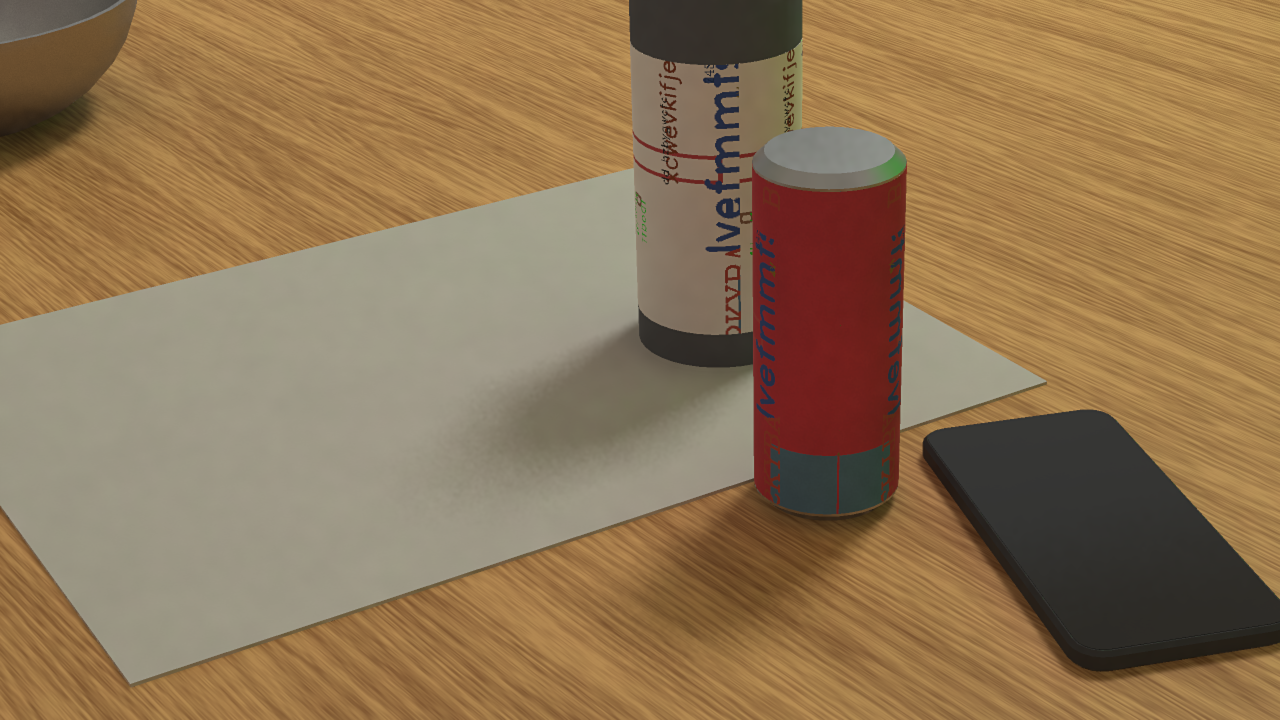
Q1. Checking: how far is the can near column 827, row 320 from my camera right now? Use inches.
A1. Around 30.6 inches.

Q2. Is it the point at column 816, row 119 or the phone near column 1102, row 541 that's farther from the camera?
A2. It would be the point at column 816, row 119.

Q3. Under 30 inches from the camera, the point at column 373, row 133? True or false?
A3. false

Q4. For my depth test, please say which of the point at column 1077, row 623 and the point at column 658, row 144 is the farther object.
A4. The point at column 658, row 144 is the more distant one.

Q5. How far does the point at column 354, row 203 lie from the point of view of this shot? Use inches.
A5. 43.5 inches from the camera.

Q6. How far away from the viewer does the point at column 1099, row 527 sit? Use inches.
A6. The depth is 31.2 inches.

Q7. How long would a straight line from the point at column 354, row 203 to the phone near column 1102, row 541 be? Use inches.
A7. About 18.1 inches apart.

